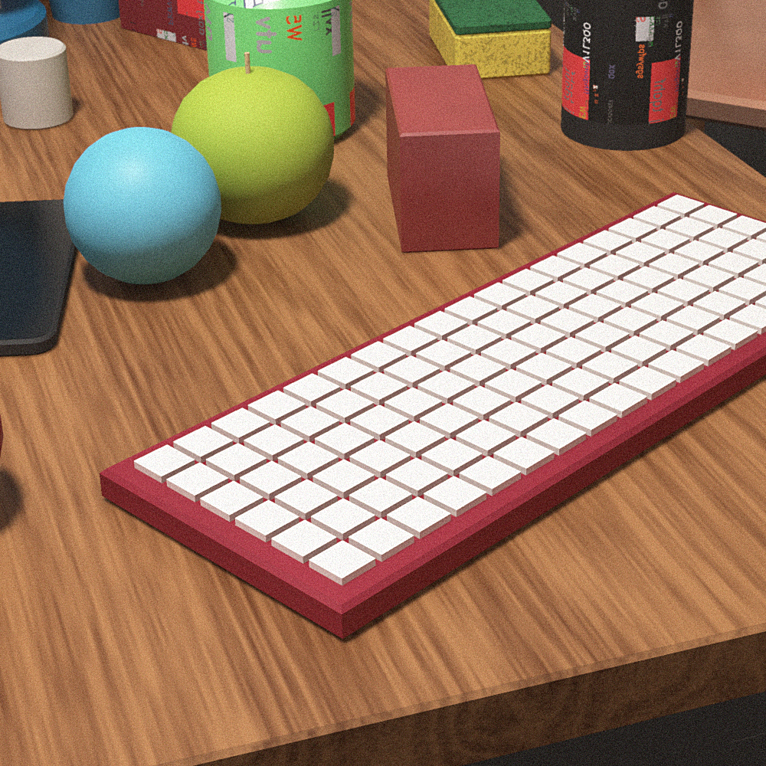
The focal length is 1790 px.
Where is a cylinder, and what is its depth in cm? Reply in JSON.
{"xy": [34, 83], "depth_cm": 100.5}
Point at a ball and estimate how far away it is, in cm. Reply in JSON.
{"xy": [142, 205], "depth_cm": 79.4}
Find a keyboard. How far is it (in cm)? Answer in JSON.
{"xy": [465, 416], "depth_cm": 69.2}
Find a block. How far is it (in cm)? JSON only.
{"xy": [442, 158], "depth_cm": 84.1}
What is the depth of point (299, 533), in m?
0.624
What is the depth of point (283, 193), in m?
0.865
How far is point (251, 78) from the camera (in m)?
0.866
